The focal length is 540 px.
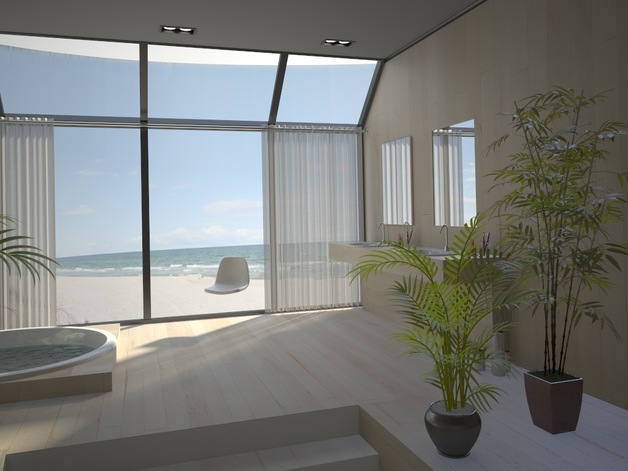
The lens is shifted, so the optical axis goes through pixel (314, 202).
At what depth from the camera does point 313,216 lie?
6.13m

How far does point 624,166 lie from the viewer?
3006 mm

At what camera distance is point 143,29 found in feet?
15.6

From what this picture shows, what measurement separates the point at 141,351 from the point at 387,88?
11.7 ft

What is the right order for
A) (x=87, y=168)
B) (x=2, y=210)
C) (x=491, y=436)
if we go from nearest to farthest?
(x=491, y=436), (x=2, y=210), (x=87, y=168)

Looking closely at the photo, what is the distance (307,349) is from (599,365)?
2.16 meters

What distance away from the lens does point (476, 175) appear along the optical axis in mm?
4318

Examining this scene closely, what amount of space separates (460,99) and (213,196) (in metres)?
12.3

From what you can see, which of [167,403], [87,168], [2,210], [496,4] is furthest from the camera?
[87,168]

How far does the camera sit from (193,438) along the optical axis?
2.88 metres

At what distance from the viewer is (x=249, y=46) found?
5.29m

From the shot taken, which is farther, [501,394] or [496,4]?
[496,4]

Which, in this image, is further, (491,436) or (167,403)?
(167,403)

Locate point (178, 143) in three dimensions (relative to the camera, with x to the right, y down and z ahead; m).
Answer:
(-3.96, -1.74, 15.81)

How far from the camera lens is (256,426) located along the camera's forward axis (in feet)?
9.79

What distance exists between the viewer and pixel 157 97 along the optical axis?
15674mm

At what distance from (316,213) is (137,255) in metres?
10.6

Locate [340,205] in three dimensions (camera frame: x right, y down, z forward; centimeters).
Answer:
(31, 3, 624)

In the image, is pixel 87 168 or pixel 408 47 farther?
pixel 87 168

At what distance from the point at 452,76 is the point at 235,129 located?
2469 mm

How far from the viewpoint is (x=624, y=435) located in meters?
2.69

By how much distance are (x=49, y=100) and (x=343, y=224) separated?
37.5 ft

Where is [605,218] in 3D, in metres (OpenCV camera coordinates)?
(1.42, 0.08, 2.65)
